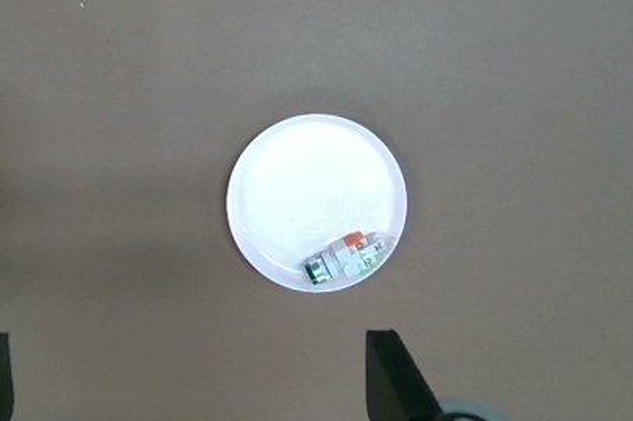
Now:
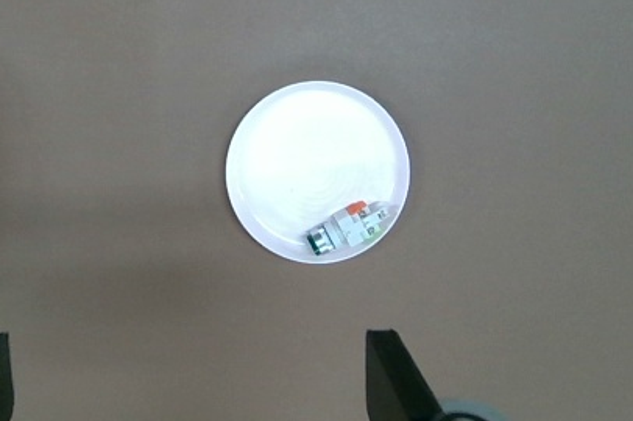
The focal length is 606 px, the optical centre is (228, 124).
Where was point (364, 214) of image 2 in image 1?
[361, 246]
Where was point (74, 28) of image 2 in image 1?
[79, 56]
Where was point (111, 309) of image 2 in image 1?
[112, 331]
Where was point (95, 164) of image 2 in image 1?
[99, 190]
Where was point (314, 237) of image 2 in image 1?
[311, 267]
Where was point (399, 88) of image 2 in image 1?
[398, 121]
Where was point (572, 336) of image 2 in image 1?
[562, 365]
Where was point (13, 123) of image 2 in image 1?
[18, 148]
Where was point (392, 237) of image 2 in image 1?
[389, 266]
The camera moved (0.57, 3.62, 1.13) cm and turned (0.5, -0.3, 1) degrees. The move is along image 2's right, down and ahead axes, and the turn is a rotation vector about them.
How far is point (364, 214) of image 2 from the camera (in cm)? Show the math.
Same point in image 1: (361, 246)
Lens distortion: small
Corrected for the turn = (361, 246) rotated by (-0.5, 0.3, -1) degrees = (367, 249)
Disparity in y = 249 − 214 = 35 px
Pixels from centre = 249 − 124 = 125 px
Depth = (focal length × move down − pixels from centre × move ahead) / disparity = (606 × 3.62 − 125 × 1.13) / 35 = (2193.72 − 141.25) / 35 = 2052.47 / 35 = 58.6 cm
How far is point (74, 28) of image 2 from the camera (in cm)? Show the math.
Same point in image 1: (79, 56)
Lens distortion: small
Corrected for the turn = (79, 56) rotated by (-0.5, 0.3, -1) degrees = (81, 64)
Disparity in y = 64 − 28 = 36 px
Pixels from centre = 64 − 124 = -60 px
Depth = (focal length × move down − pixels from centre × move ahead) / disparity = (606 × 3.62 − (-60) × 1.13) / 36 = (2193.72 − (-67.8)) / 36 = 2261.52 / 36 = 62.8 cm
